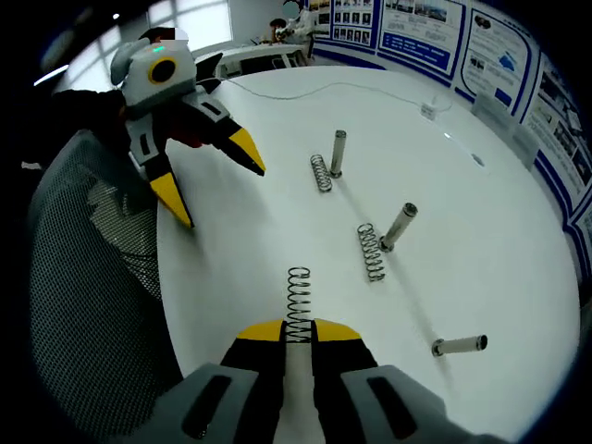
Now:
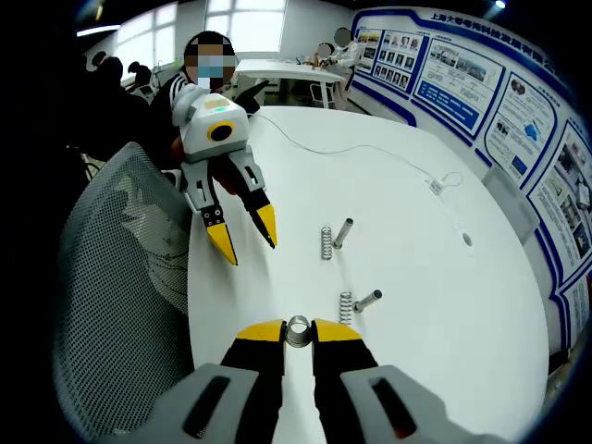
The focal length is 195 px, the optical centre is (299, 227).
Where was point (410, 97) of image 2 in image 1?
[376, 51]
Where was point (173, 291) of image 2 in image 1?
[145, 282]
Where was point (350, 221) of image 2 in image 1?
[341, 133]
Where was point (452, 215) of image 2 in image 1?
[453, 137]
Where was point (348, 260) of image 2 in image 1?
[354, 190]
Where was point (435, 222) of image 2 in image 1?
[438, 142]
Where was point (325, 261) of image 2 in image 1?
[325, 194]
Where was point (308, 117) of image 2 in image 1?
[271, 76]
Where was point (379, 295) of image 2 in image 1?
[413, 211]
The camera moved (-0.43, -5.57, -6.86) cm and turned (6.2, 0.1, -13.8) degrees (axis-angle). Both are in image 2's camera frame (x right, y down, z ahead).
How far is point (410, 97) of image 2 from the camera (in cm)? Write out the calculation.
In image 1: (376, 51)
Lens distortion: too large to triangulate
Depth ≈ 201.5 cm
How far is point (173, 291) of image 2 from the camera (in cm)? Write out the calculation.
In image 1: (145, 282)
Lens distortion: too large to triangulate
Depth ≈ 22.2 cm
